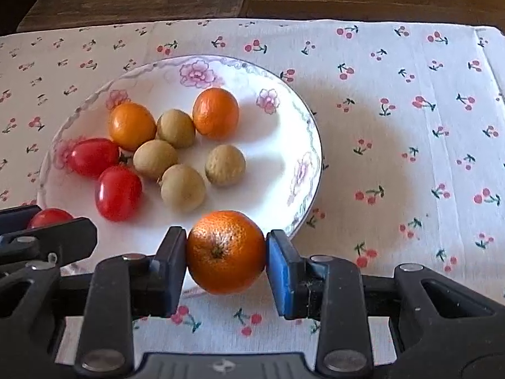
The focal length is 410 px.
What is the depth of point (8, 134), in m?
0.337
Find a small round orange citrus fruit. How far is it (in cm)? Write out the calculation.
Position in the image: (226, 252)
Edge pixels: (222, 210), (229, 293)
Apparent span = √((229 − 222)² + (293 − 210)²) = 83 px
Actual span ≈ 2.9 cm
Distance from the camera = focal length × actual span ÷ apparent span = 410 × 2.9 ÷ 83 = 14.3 cm
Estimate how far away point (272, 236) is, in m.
0.134
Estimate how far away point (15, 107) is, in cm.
35.7
